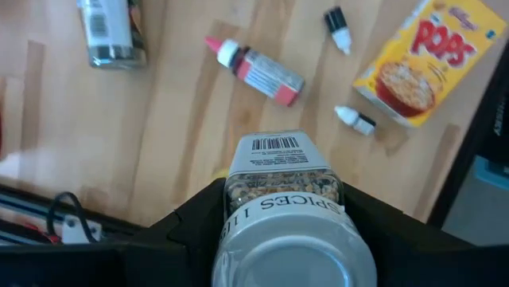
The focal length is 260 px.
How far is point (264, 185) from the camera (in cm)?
8.6
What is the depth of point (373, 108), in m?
0.31
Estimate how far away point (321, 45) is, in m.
0.29
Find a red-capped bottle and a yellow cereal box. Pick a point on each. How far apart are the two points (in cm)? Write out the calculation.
Red-capped bottle: at (264, 74), depth ≈ 27.0 cm
Yellow cereal box: at (451, 29), depth ≈ 24.7 cm
Offset across the image ≈ 18.5 cm
Depth offset = 27.0 - 24.7 = 2.3 cm
Total distance = sqrt(offset across the image^2 + depth offset^2) = sqrt(18.5^2 + 2.3^2) = 18.6 cm
